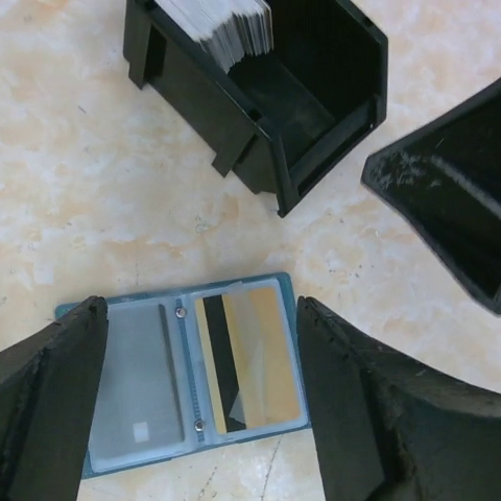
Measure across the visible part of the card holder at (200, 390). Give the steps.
Physical size ≈ 10.0 cm
Opposite edges: (174, 289), (198, 450)
Apparent size = sqrt((198 - 174)^2 + (450 - 289)^2) = 163 px
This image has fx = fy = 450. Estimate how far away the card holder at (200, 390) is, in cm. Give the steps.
Distance = focal length * physical size / apparent size = 450 * 10.0 / 163 = 27.6 cm
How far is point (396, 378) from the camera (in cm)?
8.2
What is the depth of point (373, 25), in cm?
29.3
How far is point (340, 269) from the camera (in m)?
0.333
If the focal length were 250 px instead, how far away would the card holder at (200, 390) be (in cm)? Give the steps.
Distance = focal length * physical size / apparent size = 250 * 10.0 / 163 = 15.3 cm
